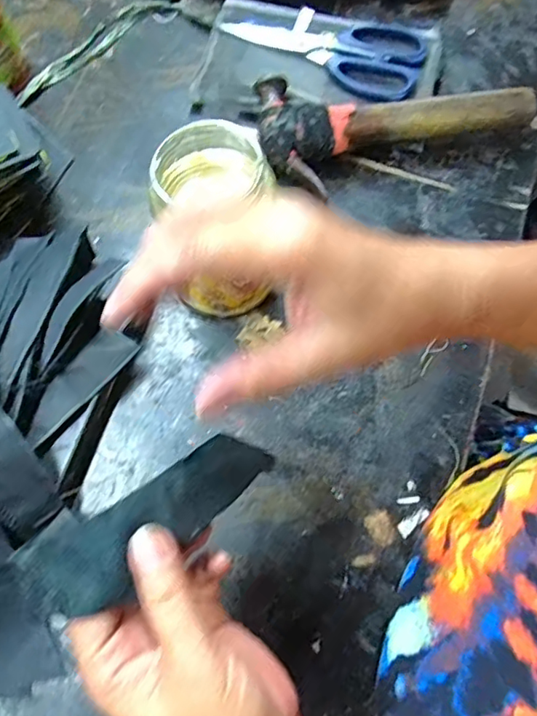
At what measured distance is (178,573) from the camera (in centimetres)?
24.4

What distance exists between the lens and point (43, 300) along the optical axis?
0.37m

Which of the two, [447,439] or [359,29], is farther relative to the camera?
[359,29]

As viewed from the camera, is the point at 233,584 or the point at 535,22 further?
the point at 535,22

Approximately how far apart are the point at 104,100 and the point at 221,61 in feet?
0.37

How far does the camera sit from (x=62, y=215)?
460 millimetres

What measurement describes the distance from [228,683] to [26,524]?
0.18 m

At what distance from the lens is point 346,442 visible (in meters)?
0.40

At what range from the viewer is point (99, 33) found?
0.52 m

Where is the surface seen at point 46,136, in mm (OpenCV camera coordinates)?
(-198, -198, 482)

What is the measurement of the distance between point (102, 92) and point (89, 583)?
436mm

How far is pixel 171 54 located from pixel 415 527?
0.46 m

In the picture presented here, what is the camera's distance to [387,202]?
0.46m

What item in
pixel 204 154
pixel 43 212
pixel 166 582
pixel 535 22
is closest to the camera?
pixel 166 582

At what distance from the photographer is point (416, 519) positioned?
1.234 ft

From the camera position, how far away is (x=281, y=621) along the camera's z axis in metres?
0.36

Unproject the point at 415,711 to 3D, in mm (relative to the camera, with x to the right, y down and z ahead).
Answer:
(73, 175, 285)

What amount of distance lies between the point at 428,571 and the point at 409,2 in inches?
20.20

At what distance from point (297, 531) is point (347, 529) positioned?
3.3 cm

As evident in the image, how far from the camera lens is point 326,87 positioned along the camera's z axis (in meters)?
0.48

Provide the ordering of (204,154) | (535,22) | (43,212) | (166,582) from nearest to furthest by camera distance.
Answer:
(166,582)
(204,154)
(43,212)
(535,22)

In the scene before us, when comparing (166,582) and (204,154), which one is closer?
(166,582)

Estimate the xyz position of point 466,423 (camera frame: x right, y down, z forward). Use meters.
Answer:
(0.138, 0.045, 0.397)
